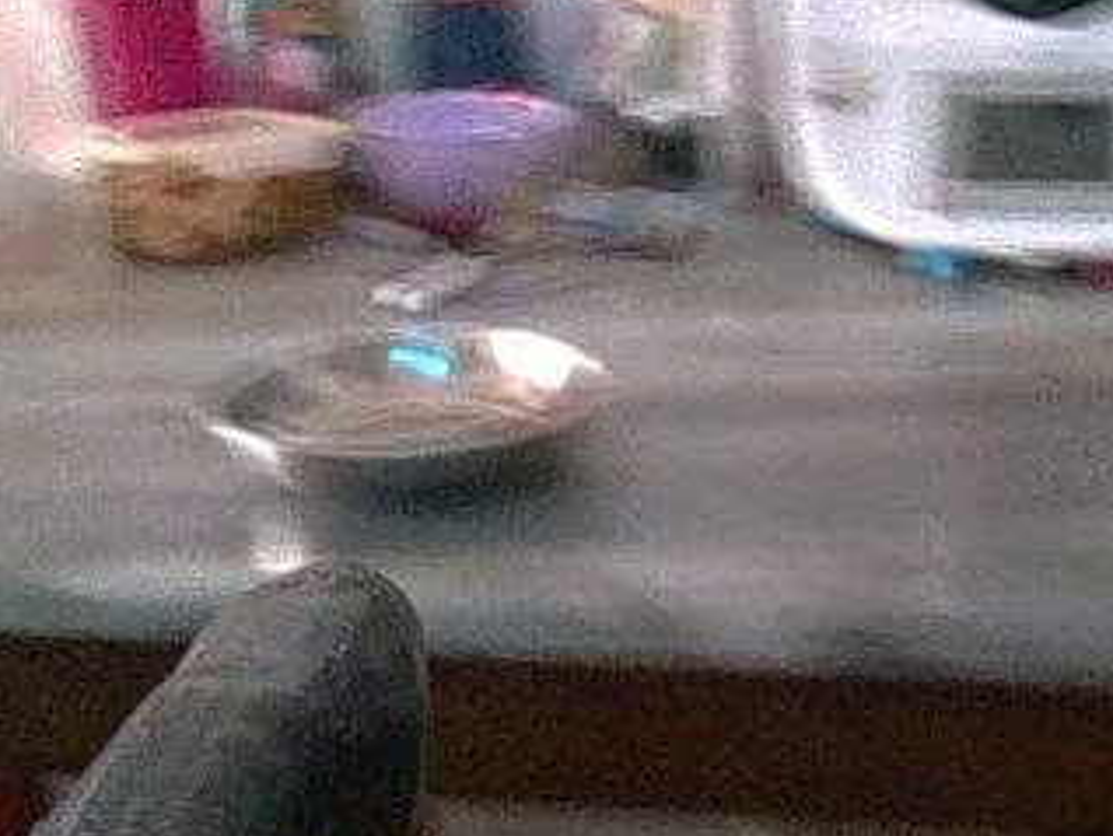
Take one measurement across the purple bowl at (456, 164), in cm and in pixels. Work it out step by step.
Real span ≈ 11.8 cm
Edges: (365, 164), (558, 164)
Apparent span = 558 - 365 = 193 px
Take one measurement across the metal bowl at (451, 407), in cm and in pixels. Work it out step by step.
Real span ≈ 13.7 cm
Edges: (204, 407), (593, 407)
Apparent span = 593 - 204 = 389 px
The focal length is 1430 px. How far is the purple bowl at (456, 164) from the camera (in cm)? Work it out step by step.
Distance from the camera = focal length · real span / apparent span = 1430 · 11.8 / 193 = 87.4 cm
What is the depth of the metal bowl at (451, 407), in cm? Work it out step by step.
Distance from the camera = focal length · real span / apparent span = 1430 · 13.7 / 389 = 50.4 cm
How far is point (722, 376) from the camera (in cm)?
57.0
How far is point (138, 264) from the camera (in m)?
0.77
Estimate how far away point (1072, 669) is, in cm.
37.9
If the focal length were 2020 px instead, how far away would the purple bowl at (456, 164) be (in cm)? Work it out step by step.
Distance from the camera = focal length · real span / apparent span = 2020 · 11.8 / 193 = 123.5 cm
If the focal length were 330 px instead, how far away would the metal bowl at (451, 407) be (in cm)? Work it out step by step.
Distance from the camera = focal length · real span / apparent span = 330 · 13.7 / 389 = 11.6 cm
